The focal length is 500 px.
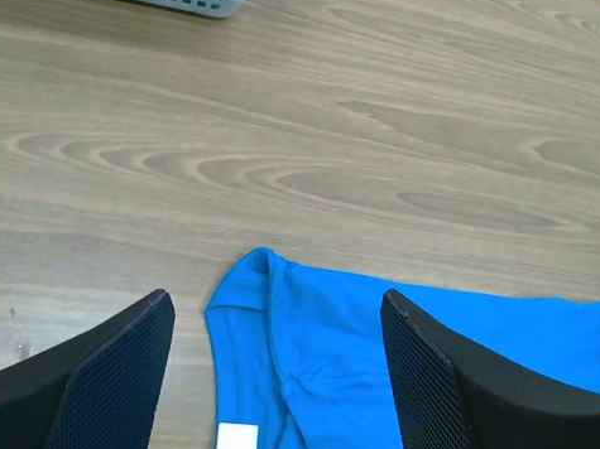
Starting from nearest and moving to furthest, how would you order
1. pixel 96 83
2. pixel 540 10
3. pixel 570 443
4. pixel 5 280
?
pixel 570 443
pixel 5 280
pixel 96 83
pixel 540 10

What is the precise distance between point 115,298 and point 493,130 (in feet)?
1.117

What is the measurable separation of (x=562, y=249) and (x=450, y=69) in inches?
7.26

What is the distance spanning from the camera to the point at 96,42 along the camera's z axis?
35.0 centimetres

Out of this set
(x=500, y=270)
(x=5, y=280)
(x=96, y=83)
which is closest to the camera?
(x=5, y=280)

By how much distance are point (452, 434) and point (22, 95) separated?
1.107ft

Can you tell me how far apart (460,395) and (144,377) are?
0.252ft

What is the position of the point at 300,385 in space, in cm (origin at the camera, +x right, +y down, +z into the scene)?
(0.0, 10.0, 30.3)

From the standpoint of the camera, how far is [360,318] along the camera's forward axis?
32.9 centimetres

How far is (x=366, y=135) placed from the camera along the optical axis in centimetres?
39.4

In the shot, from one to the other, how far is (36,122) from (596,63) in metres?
0.529

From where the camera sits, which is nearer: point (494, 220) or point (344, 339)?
point (344, 339)

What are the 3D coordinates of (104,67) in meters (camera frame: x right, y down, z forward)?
(-0.137, -0.110, 0.345)

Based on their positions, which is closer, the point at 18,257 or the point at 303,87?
the point at 18,257

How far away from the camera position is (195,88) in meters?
0.361

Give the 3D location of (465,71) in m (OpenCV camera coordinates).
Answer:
(0.151, -0.139, 0.454)

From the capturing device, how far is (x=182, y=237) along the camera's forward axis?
32.0 cm

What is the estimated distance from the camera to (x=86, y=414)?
8.8cm

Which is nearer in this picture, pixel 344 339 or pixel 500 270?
pixel 344 339

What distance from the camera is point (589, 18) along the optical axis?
54.2 centimetres

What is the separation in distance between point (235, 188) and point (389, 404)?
177 mm

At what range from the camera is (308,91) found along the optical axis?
1.285ft

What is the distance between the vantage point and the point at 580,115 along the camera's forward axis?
1.578 feet
